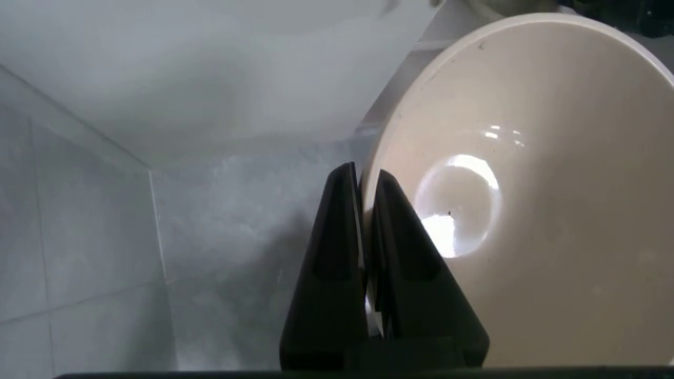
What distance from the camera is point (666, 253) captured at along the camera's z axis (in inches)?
4.87

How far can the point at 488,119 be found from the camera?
156 millimetres

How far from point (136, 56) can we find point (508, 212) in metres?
0.321

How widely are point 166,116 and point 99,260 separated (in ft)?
0.748

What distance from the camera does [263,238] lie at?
784mm

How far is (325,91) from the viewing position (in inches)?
18.15

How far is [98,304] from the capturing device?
45.4cm

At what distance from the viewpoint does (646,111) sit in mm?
123

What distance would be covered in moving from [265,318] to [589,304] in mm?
734

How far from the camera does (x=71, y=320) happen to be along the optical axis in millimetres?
389

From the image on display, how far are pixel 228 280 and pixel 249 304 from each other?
0.072 meters

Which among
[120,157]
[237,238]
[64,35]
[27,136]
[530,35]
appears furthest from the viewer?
[237,238]

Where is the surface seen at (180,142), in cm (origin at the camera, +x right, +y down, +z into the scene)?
(-24.4, -8.2, 54.1)

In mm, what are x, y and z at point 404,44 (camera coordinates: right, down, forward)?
(78, -168, 384)

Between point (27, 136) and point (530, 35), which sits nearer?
point (530, 35)

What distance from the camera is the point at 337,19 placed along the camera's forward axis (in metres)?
0.312

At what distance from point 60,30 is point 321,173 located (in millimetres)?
599

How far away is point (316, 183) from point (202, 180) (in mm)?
255

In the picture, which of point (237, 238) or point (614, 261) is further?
point (237, 238)

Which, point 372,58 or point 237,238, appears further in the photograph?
point 237,238

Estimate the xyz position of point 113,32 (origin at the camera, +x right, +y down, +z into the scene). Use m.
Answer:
(-0.173, -0.127, 0.265)

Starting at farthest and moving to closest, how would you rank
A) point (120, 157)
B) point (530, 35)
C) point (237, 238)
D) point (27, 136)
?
point (237, 238), point (120, 157), point (27, 136), point (530, 35)

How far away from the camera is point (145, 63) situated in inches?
12.40
